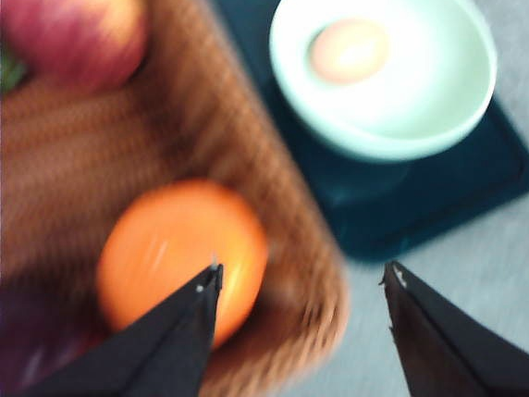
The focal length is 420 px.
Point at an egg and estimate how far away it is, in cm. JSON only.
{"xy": [350, 50], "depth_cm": 28.8}
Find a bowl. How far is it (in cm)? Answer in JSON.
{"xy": [424, 101], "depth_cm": 29.9}
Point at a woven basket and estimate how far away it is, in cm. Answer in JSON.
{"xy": [80, 154], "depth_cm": 25.1}
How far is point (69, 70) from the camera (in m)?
0.229
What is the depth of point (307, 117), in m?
0.242
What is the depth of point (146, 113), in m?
0.267
